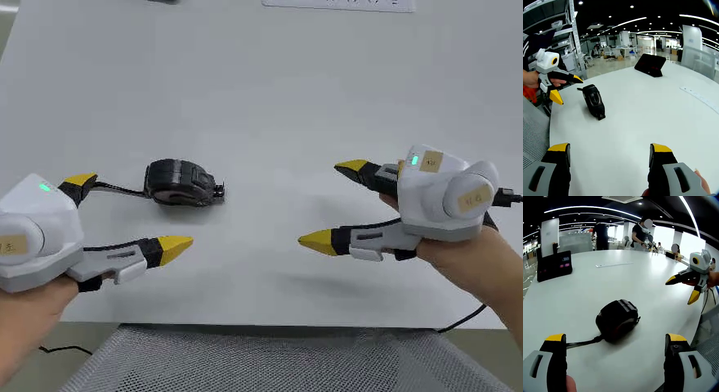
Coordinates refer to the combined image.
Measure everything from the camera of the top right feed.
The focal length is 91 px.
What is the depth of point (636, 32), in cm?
447.0
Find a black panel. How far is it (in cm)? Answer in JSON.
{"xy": [649, 64], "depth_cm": 52.5}
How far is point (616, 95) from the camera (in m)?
0.366
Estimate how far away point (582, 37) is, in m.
4.439
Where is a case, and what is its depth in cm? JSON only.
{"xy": [594, 100], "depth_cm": 25.3}
